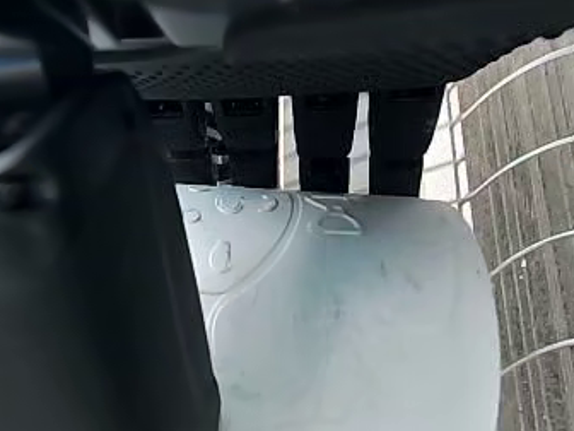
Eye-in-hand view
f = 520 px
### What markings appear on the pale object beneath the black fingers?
It bears raised curved lines, small rounded droplet-like shapes, and what appears to be embossed lettering.

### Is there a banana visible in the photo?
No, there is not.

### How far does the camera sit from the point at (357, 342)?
9.3 cm.

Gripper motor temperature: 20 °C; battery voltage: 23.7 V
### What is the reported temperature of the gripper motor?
20 °C

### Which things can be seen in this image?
The image shows black gripper parts, a pale smooth object with raised markings, curved white wires, and a grey-brown streaked surface.

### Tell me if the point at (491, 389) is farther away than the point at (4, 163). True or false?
True.

